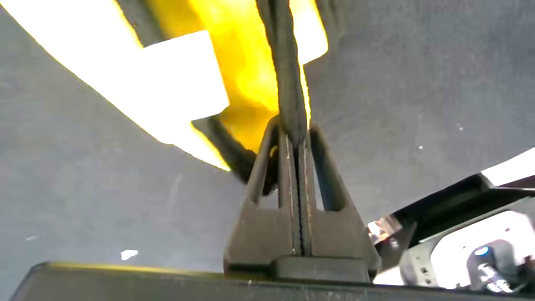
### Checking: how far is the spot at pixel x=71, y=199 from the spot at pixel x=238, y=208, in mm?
156

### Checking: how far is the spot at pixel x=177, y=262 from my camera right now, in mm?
315

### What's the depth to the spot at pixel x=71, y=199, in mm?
246

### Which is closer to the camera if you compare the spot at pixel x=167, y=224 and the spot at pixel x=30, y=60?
spot at pixel x=30, y=60

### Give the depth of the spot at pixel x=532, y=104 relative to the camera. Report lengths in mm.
270

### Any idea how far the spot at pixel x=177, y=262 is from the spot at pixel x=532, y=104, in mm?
414

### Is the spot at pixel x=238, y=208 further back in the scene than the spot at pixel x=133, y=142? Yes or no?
Yes.

